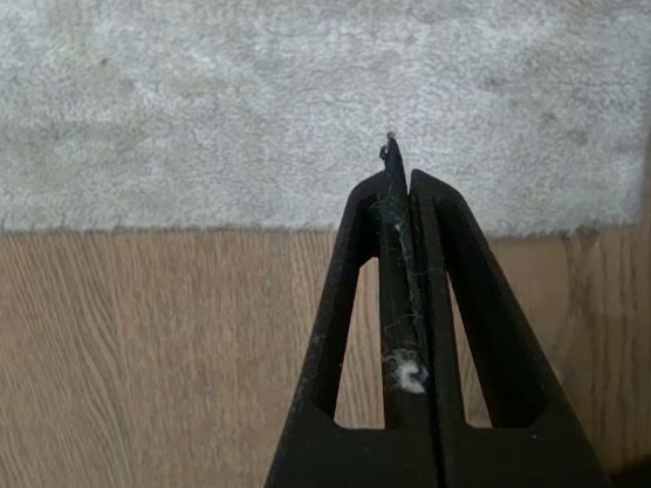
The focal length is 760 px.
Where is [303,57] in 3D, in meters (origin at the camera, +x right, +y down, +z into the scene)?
(-0.012, -0.110, 0.449)

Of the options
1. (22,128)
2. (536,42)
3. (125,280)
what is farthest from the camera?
(125,280)

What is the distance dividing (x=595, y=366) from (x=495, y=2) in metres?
0.275

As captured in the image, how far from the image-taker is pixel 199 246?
1.680 ft

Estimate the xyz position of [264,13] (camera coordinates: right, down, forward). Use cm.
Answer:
(-3.5, -13.4, 44.0)

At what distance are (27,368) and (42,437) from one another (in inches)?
2.49

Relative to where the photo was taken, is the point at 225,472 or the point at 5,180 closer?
the point at 5,180

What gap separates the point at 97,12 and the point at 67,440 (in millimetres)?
326

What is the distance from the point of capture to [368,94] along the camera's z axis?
0.454 meters

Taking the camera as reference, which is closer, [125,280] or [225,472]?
[125,280]

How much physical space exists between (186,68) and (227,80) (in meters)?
0.025

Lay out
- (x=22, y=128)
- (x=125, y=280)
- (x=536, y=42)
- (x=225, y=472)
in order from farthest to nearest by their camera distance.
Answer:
(x=225, y=472) → (x=125, y=280) → (x=22, y=128) → (x=536, y=42)

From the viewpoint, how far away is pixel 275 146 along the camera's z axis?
1.546 feet

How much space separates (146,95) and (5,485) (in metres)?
0.349

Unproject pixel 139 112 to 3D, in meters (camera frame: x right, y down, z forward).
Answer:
(-0.112, -0.080, 0.466)

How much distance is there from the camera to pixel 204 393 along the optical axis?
564mm

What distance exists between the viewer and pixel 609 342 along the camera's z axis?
21.26 inches

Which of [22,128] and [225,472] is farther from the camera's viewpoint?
[225,472]

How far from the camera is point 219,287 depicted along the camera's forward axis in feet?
1.725

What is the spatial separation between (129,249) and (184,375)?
0.105 metres

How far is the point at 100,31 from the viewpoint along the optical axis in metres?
0.446

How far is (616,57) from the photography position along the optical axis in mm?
435

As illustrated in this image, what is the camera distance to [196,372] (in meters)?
0.557
